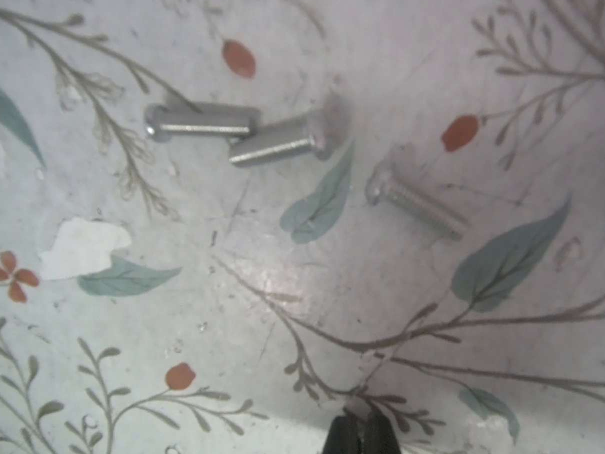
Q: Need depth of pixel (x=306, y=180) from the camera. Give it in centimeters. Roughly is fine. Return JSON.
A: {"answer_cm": 8}
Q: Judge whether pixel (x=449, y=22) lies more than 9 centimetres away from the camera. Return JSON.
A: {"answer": false}
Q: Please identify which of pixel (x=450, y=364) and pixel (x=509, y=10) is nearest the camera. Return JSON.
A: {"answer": "pixel (x=509, y=10)"}
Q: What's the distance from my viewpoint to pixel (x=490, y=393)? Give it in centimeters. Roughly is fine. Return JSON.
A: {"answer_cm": 8}
